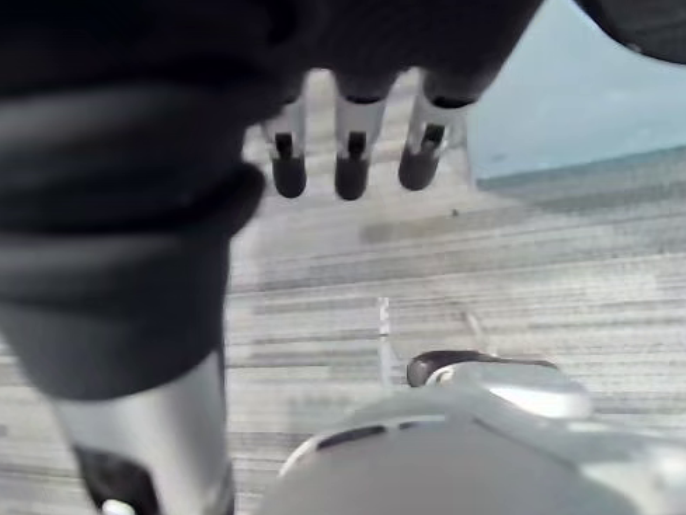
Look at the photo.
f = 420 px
[INFO] camera-nearest of the point at (591, 473) and the point at (422, 265): The point at (591, 473)
[INFO] the point at (664, 498) camera distance: 12.1 cm
[INFO] the point at (624, 366) camera distance: 47.3 cm
[INFO] deeper of the point at (61, 466) and the point at (425, 310): The point at (61, 466)
[INFO] depth reading for the point at (504, 218): 54.6 cm
[INFO] the point at (425, 310) / the point at (624, 366) distance: 22.8 cm
